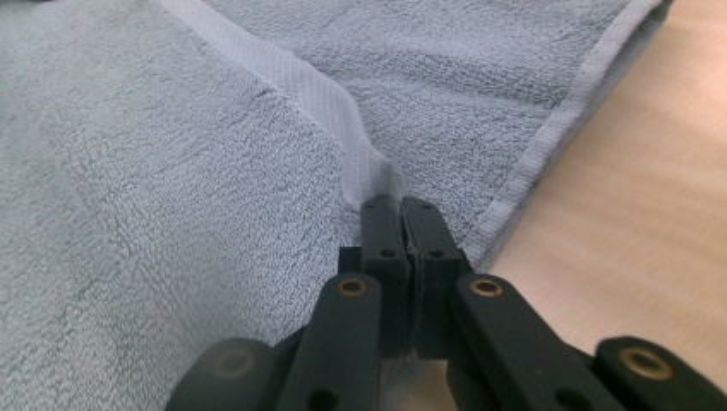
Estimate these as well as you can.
Q1. the camera and the spot at (x=690, y=53) more than 10 cm apart?
A1. Yes.

Q2. Tell me whether the spot at (x=535, y=204) is closer to the camera than the spot at (x=189, y=178).
A2. Yes.

Q3. I'm trying to tell which is farther from the camera, the spot at (x=628, y=331) or the spot at (x=474, y=103).
A3. The spot at (x=474, y=103).

Q4. Estimate how far from the lens the spot at (x=107, y=358) is.
A4. About 10 cm.

Q5. Give an estimate of the distance between the spot at (x=189, y=178) and the spot at (x=628, y=331).
A5. About 15 cm.

Q6. how far away is the spot at (x=690, y=53) from the spot at (x=474, y=103)
A6. About 8 cm.

